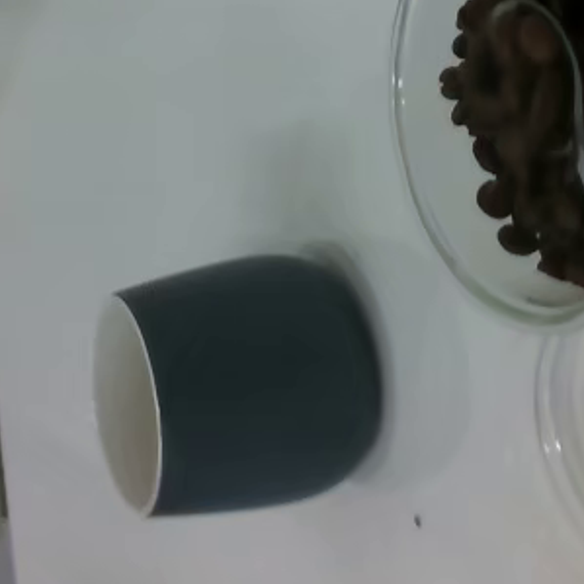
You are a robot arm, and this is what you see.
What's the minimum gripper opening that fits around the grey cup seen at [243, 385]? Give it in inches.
About 4.4 inches
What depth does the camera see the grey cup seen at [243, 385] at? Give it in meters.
About 0.398 meters
